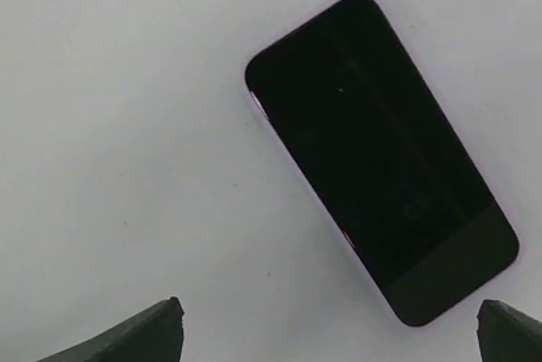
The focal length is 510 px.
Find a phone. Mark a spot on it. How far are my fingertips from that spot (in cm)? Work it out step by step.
Where the fingertips would meet: pixel (328, 311), depth: about 14.9 cm
Phone: pixel (380, 158), depth: about 23.8 cm
Forward = object depth - fingertip depth = 23.8 - 14.9 = 8.9 cm
Right of the fingertips: about 2.3 cm
Down from the fingertips: about -6.1 cm
Total distance = sqrt(forward^2 + right^2 + down^2) = sqrt(8.9^2 + 2.3^2 + (-6.1)^2) = 11.0 cm
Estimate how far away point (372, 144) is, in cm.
23.7
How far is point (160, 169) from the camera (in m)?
0.23
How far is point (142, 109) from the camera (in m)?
0.23
